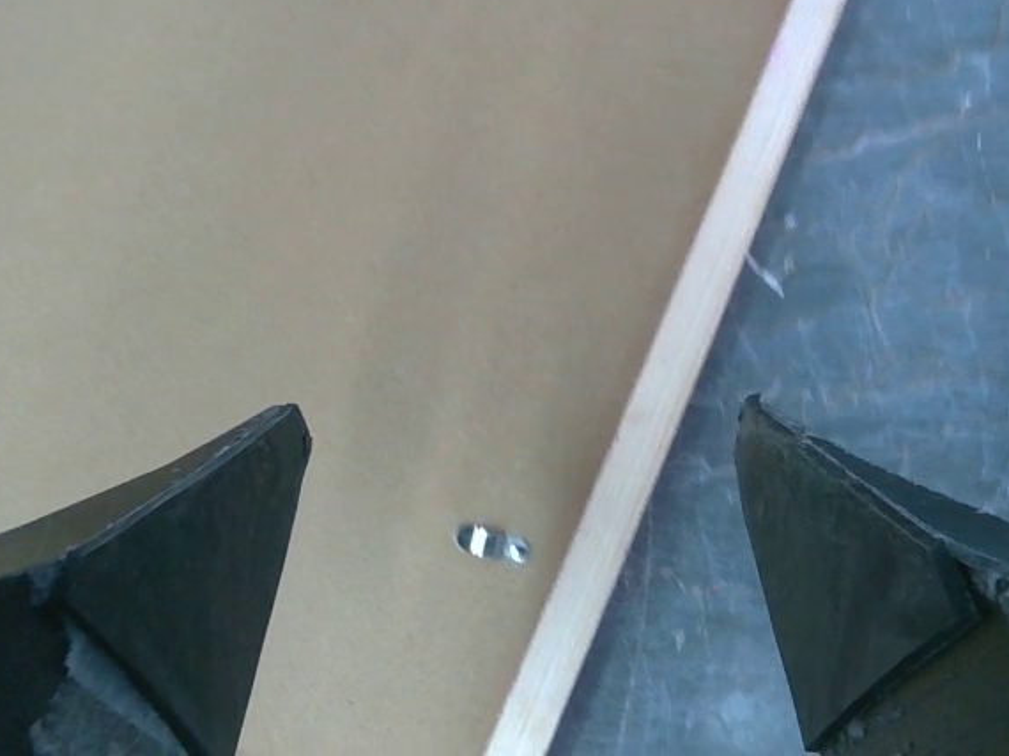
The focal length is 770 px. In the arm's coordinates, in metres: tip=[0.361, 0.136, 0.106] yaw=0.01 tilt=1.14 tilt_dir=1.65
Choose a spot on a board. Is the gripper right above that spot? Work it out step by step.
Board: pixel (229, 162)
Going straight down, the gripper lands at: (565, 461)
Error right in the picture ≈ -0.123 m
Error up in the picture ≈ 0.111 m
Picture right, in the arm's axes = (cos(yaw), sin(yaw)) = (cos(0.01), sin(0.01)) = (1.000, 0.010)
Picture up, in the arm's axes = (-sin(yaw), cos(yaw)) = (-0.010, 1.000)
Move = error right × picture right + error up × picture up = -0.123 × (1.000, 0.010) + 0.111 × (-0.010, 1.000) = (-0.124, 0.110) m
Target = tip + move = (0.361, 0.136) + (-0.124, 0.110) = (0.237, 0.246) m
Length of the move = √((-0.124)² + 0.110²) = 0.166 m
Lined up (within 0.02 m)? 0.166 ≥ 0.02, so no
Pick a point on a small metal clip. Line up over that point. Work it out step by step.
Small metal clip: pixel (484, 542)
Going straight down, the gripper lands at: (565, 461)
Error right in the picture ≈ -0.025 m
Error up in the picture ≈ -0.025 m
Picture right, in the arm's axes = (cos(yaw), sin(yaw)) = (cos(0.01), sin(0.01)) = (1.000, 0.010)
Picture up, in the arm's axes = (-sin(yaw), cos(yaw)) = (-0.010, 1.000)
Move = error right × picture right + error up × picture up = -0.025 × (1.000, 0.010) + (-0.025) × (-0.010, 1.000) = (-0.025, -0.025) m
Target = tip + move = (0.361, 0.136) + (-0.025, -0.025) = (0.336, 0.111) m
Length of the move = √((-0.025)² + (-0.025)²) = 0.035 m
Lined up before the move (within 0.02 m)? 0.035 ≥ 0.02, so no
